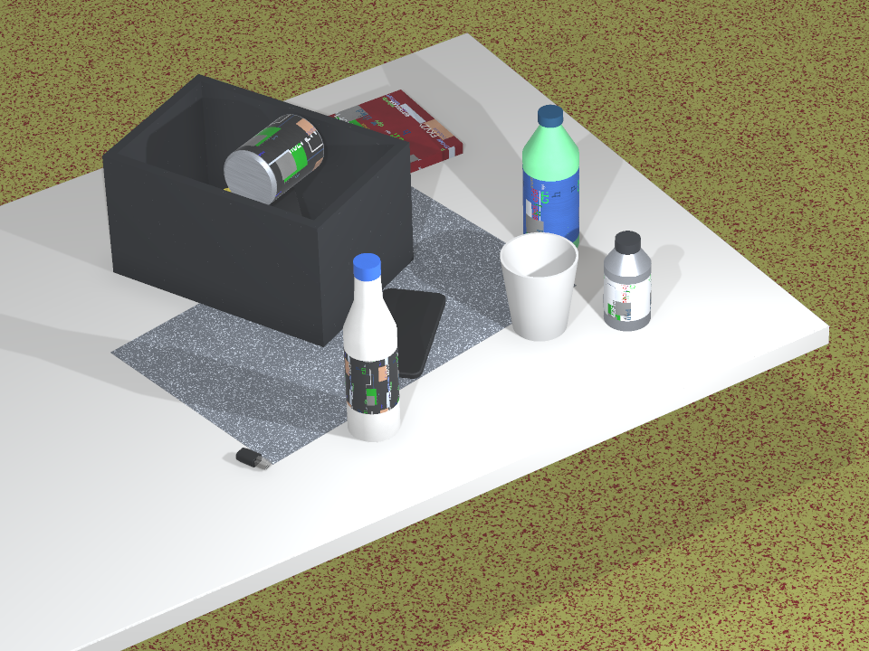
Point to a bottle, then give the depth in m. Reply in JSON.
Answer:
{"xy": [370, 357], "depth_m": 4.072}

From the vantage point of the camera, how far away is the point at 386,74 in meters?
4.744

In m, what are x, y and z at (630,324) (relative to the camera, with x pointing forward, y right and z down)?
(4.291, 0.228, -0.002)

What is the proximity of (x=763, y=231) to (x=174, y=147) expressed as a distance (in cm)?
146.4

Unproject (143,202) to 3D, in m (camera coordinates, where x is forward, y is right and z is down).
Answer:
(4.317, -0.341, -0.145)

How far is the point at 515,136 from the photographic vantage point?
462.5 cm

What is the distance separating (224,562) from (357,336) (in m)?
0.293

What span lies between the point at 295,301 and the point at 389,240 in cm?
15.3

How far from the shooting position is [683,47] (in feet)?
19.866

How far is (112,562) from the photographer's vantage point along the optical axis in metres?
3.990

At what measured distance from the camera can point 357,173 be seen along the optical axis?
437.5 cm

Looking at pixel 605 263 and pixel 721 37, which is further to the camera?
pixel 721 37

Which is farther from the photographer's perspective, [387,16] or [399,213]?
[387,16]

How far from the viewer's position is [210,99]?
4.440 meters

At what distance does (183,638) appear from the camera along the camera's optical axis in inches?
194.03

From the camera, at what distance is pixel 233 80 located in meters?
6.011

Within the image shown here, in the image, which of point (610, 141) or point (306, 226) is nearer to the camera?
point (306, 226)

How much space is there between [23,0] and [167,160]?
187.2 cm
